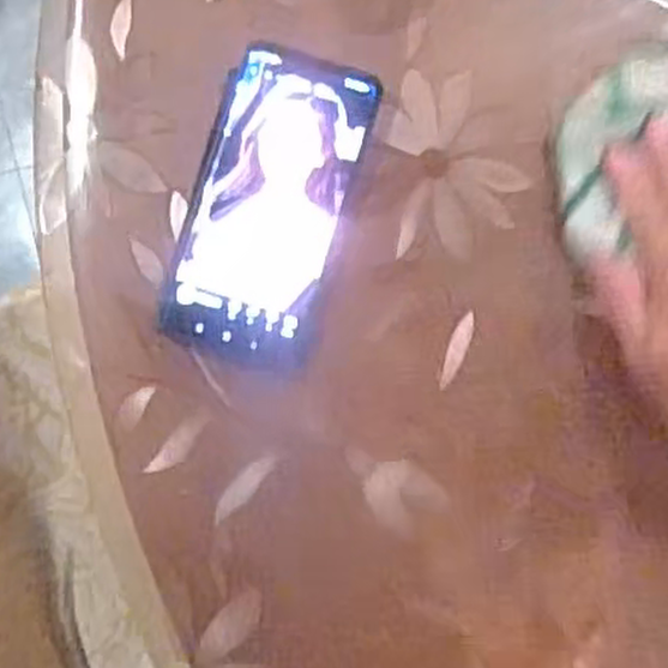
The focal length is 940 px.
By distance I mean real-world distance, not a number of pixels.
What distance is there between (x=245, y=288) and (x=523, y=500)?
18.0 centimetres

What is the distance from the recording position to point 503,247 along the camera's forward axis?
50.4 cm

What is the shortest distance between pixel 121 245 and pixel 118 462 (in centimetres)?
11.6

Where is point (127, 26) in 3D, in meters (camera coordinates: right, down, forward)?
(-0.115, -0.172, 0.511)

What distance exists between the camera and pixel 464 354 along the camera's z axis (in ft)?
1.650

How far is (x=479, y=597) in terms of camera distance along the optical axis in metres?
0.498

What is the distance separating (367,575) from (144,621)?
118 mm

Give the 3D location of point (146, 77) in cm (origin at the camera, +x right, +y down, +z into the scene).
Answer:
(-10.5, -14.3, 51.3)

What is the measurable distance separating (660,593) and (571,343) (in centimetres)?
13.2

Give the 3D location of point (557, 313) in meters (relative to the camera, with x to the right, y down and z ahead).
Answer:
(0.115, -0.011, 0.499)

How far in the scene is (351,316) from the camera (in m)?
0.501

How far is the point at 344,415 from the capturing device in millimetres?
499

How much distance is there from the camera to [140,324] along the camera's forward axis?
0.503 m

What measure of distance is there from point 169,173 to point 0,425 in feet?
1.313

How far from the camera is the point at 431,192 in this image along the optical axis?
0.508 metres

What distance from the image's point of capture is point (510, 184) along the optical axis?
50.4 cm

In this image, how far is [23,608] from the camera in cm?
75.5

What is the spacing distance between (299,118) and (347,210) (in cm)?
5.6
